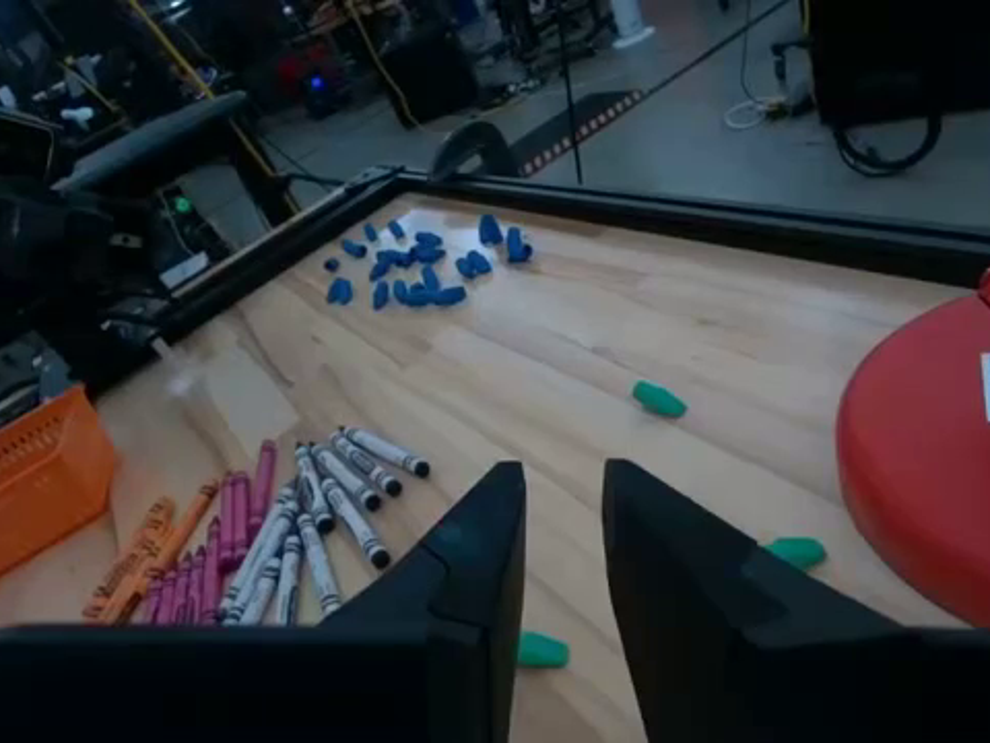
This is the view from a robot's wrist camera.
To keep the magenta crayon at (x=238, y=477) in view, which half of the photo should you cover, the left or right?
Right.
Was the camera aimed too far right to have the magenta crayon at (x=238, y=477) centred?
Yes.
